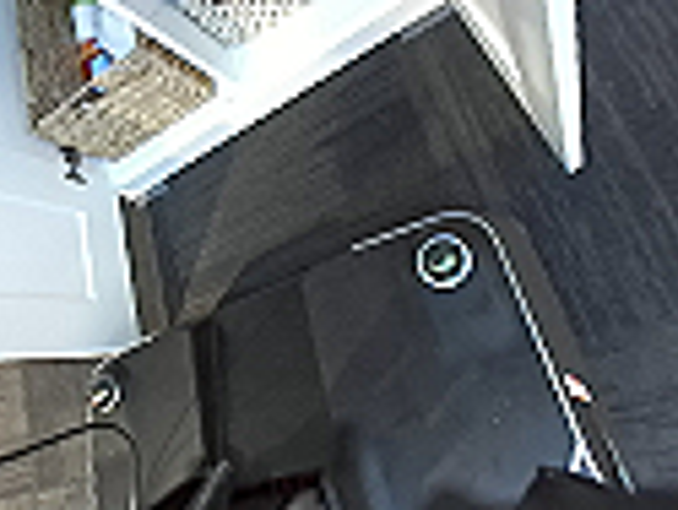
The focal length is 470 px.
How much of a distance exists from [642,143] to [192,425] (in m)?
0.71

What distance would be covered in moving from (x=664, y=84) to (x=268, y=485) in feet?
2.40

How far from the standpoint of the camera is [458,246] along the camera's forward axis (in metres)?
0.49

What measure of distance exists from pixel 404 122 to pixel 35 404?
115.9 cm

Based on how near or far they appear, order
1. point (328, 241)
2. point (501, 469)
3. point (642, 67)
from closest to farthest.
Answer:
point (501, 469) → point (642, 67) → point (328, 241)

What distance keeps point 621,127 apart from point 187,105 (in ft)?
2.31

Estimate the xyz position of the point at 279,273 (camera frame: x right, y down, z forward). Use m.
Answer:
(-0.117, 0.037, 0.915)

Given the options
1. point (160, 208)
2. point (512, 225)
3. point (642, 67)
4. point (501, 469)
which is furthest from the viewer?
point (160, 208)

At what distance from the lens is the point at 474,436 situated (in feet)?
1.50

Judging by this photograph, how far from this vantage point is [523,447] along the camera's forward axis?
1.433ft

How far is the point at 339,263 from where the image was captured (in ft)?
1.87

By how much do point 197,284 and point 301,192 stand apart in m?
0.30

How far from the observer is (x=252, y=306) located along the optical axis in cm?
67.2

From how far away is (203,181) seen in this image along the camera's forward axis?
3.352ft

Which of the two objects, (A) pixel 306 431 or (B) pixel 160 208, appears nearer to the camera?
(A) pixel 306 431

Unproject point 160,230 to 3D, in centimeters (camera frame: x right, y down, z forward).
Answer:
(-41.3, -5.6, 106.1)

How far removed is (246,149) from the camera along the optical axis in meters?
0.98

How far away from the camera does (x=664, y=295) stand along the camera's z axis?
2.158ft

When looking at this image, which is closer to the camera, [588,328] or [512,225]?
[512,225]

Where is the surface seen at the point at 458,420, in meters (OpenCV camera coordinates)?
(0.114, 0.160, 0.466)

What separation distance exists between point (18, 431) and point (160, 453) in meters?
0.86

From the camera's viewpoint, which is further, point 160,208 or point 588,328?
point 160,208

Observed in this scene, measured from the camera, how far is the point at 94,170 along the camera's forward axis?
0.96m
